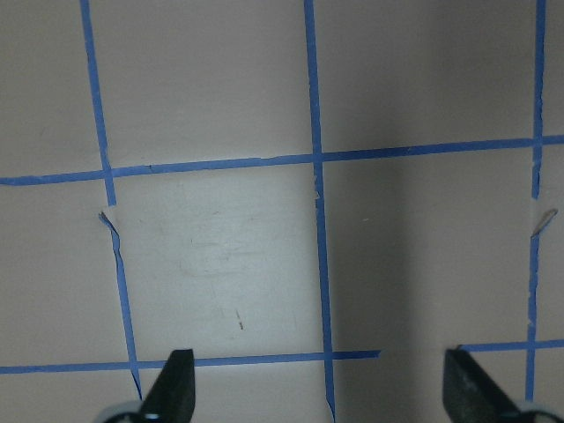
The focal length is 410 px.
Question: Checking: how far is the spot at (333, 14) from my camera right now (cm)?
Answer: The camera is 43.4 centimetres from the spot at (333, 14).

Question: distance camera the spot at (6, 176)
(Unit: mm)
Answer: Around 477 millimetres.

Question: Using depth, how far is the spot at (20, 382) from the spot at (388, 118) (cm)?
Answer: Roughly 56.0 centimetres.

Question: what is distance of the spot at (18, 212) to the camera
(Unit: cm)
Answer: 48.4 centimetres or so.

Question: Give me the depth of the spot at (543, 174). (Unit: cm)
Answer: Approximately 45.4 centimetres.

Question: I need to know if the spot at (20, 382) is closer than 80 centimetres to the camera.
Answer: yep

